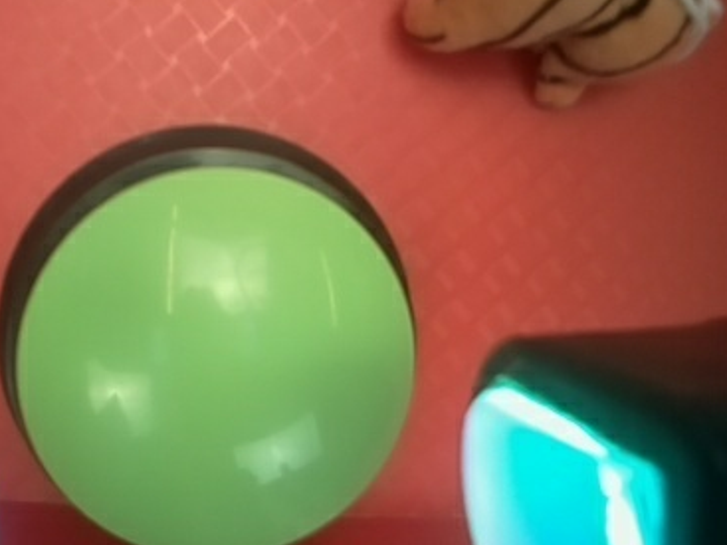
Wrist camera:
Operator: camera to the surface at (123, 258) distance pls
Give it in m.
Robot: 0.106m
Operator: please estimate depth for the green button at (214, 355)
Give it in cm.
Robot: 11.2cm
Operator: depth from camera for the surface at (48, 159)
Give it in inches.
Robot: 5.1in
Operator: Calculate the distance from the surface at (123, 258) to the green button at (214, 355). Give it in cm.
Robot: 2.3cm
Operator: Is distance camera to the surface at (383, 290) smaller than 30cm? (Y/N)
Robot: Y
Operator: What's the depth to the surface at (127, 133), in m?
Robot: 0.134m
